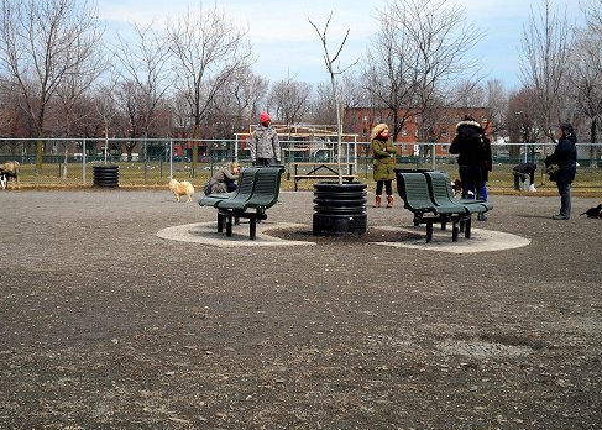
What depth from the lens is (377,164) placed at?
17607 millimetres

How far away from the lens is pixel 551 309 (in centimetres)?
700

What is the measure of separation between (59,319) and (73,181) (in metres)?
24.2

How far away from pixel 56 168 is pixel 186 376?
2697 cm

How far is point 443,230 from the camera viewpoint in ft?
44.0

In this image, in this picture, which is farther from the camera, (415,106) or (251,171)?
(415,106)

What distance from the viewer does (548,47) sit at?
121ft

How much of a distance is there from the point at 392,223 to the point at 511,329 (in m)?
8.73

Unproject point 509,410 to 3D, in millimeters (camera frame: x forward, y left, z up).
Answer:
(4211, -1139, -1069)

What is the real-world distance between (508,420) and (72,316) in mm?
3868

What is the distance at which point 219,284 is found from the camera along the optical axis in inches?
317

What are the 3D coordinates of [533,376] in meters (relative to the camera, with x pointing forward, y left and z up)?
(4.88, -1.47, -1.02)

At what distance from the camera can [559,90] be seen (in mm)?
40591

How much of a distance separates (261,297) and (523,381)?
3175 mm

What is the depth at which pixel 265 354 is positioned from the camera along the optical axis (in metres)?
5.34

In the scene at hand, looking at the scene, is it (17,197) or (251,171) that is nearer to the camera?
(251,171)

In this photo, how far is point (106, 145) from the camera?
29851 millimetres

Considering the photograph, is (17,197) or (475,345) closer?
(475,345)

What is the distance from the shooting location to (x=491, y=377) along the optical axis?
4.83 m

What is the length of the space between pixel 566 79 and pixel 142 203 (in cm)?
3120

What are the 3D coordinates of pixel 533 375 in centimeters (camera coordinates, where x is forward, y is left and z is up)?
(491, -148, -102)

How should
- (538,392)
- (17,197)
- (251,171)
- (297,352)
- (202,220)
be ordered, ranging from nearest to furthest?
(538,392) → (297,352) → (251,171) → (202,220) → (17,197)

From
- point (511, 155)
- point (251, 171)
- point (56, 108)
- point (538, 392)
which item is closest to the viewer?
point (538, 392)
